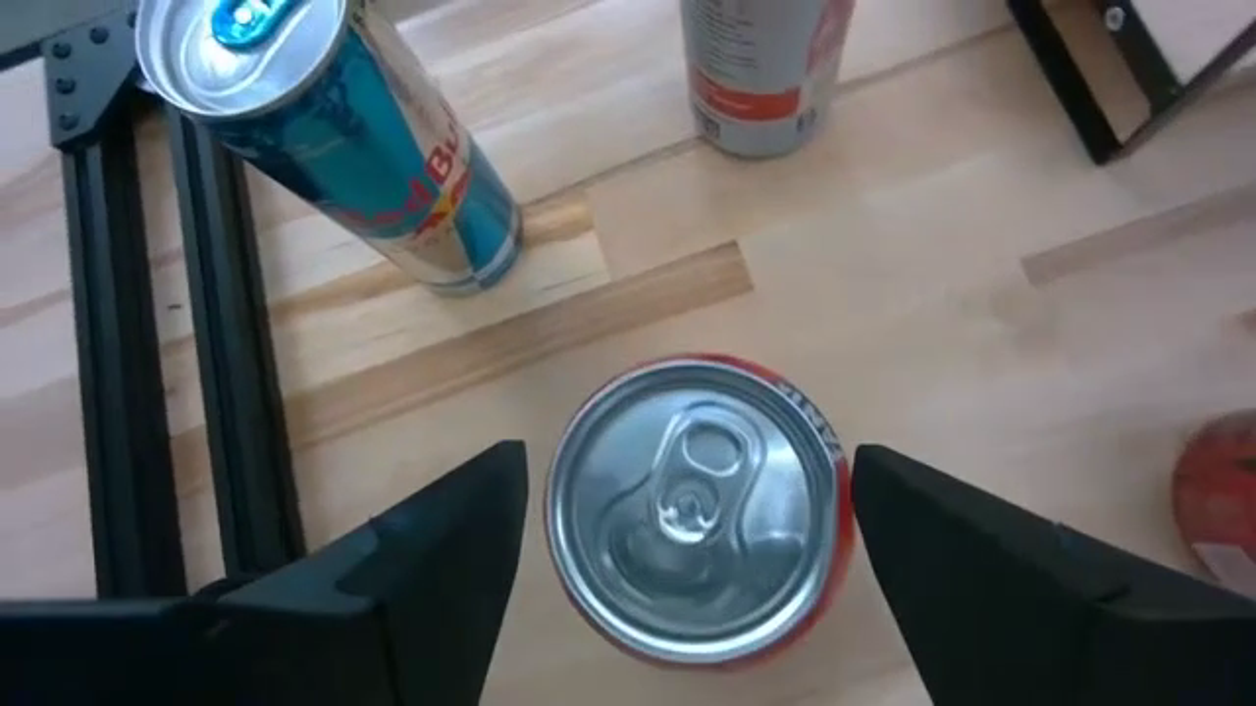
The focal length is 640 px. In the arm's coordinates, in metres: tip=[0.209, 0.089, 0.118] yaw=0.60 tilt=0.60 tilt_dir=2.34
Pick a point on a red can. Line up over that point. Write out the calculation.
Red can: pixel (699, 504)
Going straight down, the gripper lands at: (694, 474)
Offset right in the image ~ 0.000 m
Offset up in the image ~ -0.006 m
Image right, in the arm's axes = (cos(yaw), sin(yaw)) = (cos(0.60), sin(0.60)) = (0.825, 0.565)
Image up, in the arm's axes = (-sin(yaw), cos(yaw)) = (-0.565, 0.825)
Move = offset right * image right + offset up * image up = 0.000 * (0.825, 0.565) + (-0.006) * (-0.565, 0.825) = (0.003, -0.005) m
New position = tip + move = (0.209, 0.089) + (0.003, -0.005) = (0.212, 0.084) m
Length of the move = sqrt(0.003**2 + (-0.005)**2) = 0.006 m
Lined up before the move (within 0.02 m)? 0.006 < 0.02, so yes
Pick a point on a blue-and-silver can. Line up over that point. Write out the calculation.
Blue-and-silver can: pixel (336, 136)
Going straight down, the gripper lands at: (694, 474)
Offset right in the image ~ -0.085 m
Offset up in the image ~ 0.081 m
Image right, in the arm's axes = (cos(yaw), sin(yaw)) = (cos(0.60), sin(0.60)) = (0.825, 0.565)
Image up, in the arm's axes = (-sin(yaw), cos(yaw)) = (-0.565, 0.825)
Move = offset right * image right + offset up * image up = -0.085 * (0.825, 0.565) + 0.081 * (-0.565, 0.825) = (-0.116, 0.019) m
New position = tip + move = (0.209, 0.089) + (-0.116, 0.019) = (0.093, 0.108) m
Length of the move = sqrt((-0.116)**2 + 0.019**2) = 0.118 m
Lined up before the move (within 0.02 m)? 0.118 >= 0.02, so no
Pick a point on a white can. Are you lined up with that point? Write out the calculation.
White can: pixel (762, 71)
Going straight down, the gripper lands at: (694, 474)
Offset right in the image ~ 0.023 m
Offset up in the image ~ 0.130 m
Image right, in the arm's axes = (cos(yaw), sin(yaw)) = (cos(0.60), sin(0.60)) = (0.825, 0.565)
Image up, in the arm's axes = (-sin(yaw), cos(yaw)) = (-0.565, 0.825)
Move = offset right * image right + offset up * image up = 0.023 * (0.825, 0.565) + 0.130 * (-0.565, 0.825) = (-0.054, 0.120) m
New position = tip + move = (0.209, 0.089) + (-0.054, 0.120) = (0.155, 0.209) m
Length of the move = sqrt((-0.054)**2 + 0.120**2) = 0.132 m
Lined up (within 0.02 m)? 0.132 >= 0.02, so no
